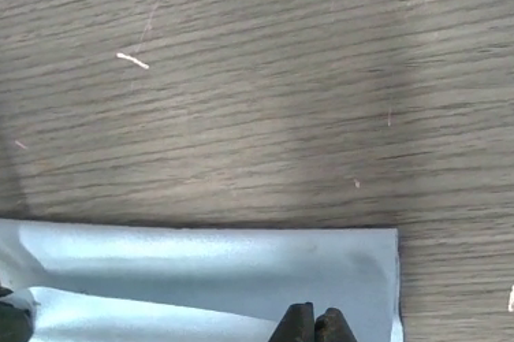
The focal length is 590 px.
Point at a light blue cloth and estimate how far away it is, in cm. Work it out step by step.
Pixel: (159, 303)
Edges: (15, 300), (399, 311)
Apparent span = √((399 - 15)² + (311 - 300)²) = 384 px
Real span ≈ 12.1 cm
Distance = focal length · real span / apparent span = 590 · 12.1 / 384 = 18.6 cm
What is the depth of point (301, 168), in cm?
16.3
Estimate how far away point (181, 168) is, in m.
0.171
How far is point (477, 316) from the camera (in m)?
0.170
